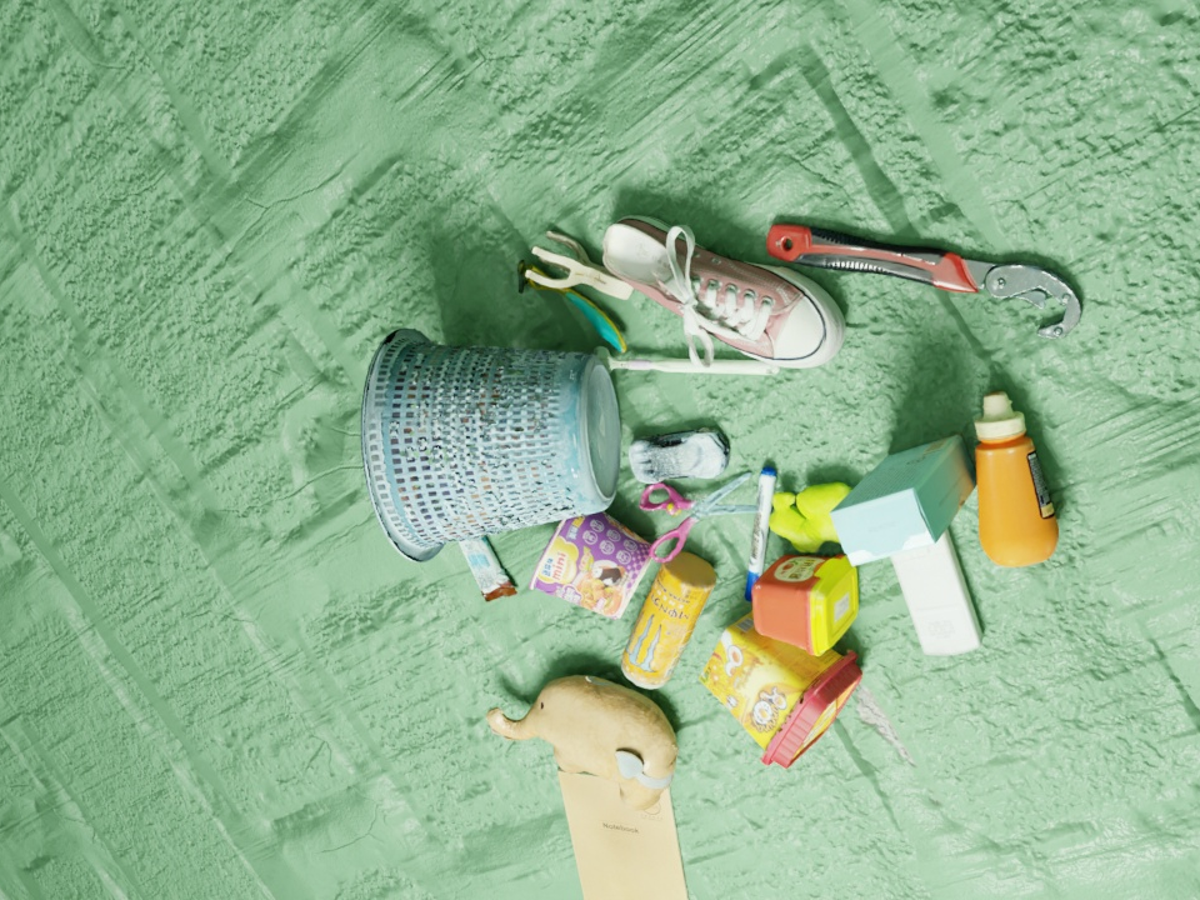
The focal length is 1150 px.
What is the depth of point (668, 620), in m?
1.154
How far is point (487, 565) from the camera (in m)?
1.263
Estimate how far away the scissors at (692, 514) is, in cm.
112.5
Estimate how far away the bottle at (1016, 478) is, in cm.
98.3
